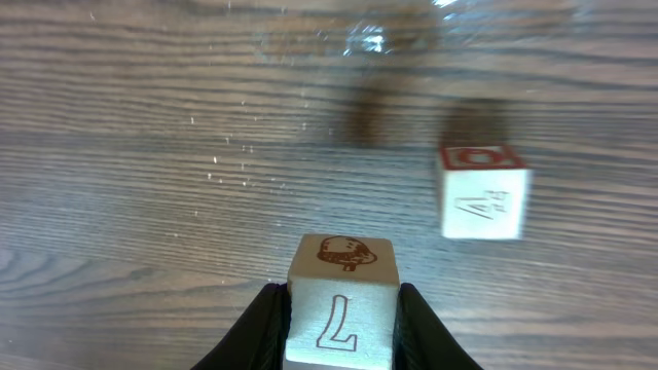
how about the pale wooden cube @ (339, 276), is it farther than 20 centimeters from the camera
No
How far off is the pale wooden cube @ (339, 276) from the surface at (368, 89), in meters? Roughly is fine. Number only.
0.09
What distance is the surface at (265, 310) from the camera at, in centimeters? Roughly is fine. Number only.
8
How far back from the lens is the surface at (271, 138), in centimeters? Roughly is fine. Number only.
17
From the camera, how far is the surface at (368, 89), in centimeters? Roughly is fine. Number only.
15
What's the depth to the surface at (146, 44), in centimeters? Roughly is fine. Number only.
16
